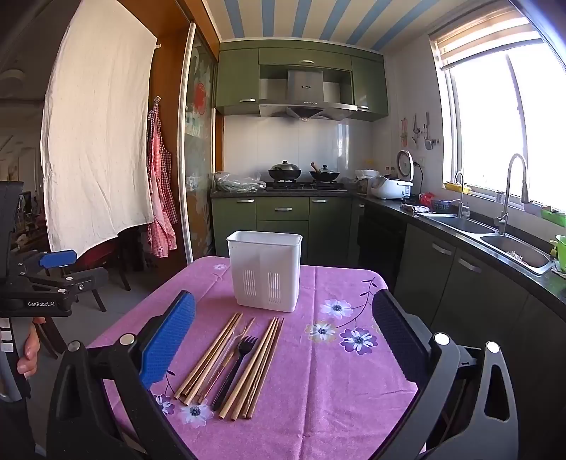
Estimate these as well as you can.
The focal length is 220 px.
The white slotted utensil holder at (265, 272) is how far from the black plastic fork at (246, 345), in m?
Straight line: 0.144 m.
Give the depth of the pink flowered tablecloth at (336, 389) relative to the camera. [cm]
25.0 cm or so.
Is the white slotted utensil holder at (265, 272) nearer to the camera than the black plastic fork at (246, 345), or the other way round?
It looks like the black plastic fork is nearer.
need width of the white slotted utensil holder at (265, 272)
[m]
Around 0.141 m across.
